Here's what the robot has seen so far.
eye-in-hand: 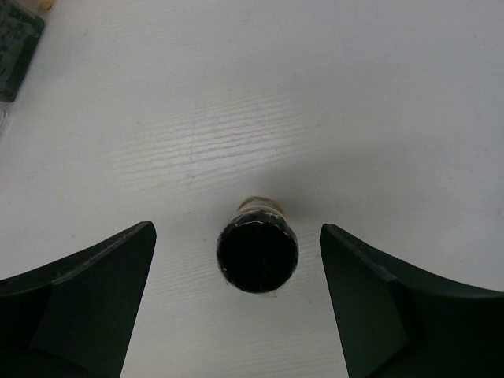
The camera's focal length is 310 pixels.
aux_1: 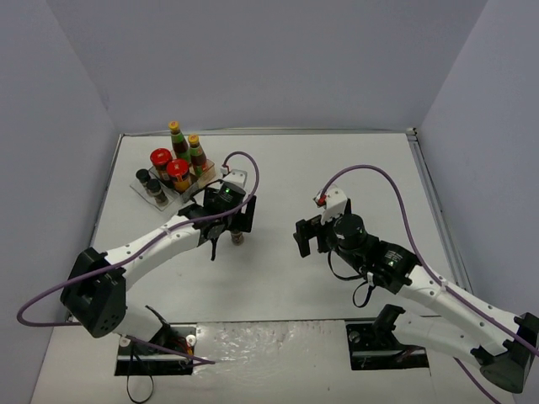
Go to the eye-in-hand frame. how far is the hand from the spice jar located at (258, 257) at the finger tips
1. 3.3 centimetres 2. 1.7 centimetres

2. 1.7 centimetres

